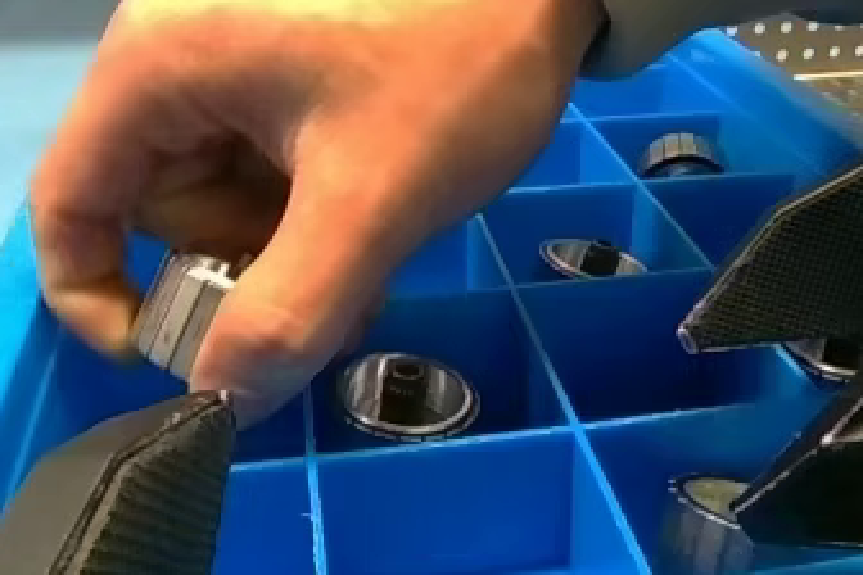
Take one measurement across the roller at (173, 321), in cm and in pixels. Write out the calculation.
Real span: about 2.4 cm
Opposite edges: (153, 363), (206, 257)
Apparent span = sqrt((206 - 153)^2 + (363 - 257)^2) = 119 px
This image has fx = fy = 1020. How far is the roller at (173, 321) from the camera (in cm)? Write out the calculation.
Depth = focal length * real span / apparent span = 1020 * 2.4 / 119 = 20.6 cm
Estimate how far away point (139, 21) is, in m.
0.183
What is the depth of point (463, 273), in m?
0.300
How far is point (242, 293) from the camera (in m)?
0.181
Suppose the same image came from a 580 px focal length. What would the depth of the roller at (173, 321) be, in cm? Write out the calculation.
Depth = focal length * real span / apparent span = 580 * 2.4 / 119 = 11.7 cm
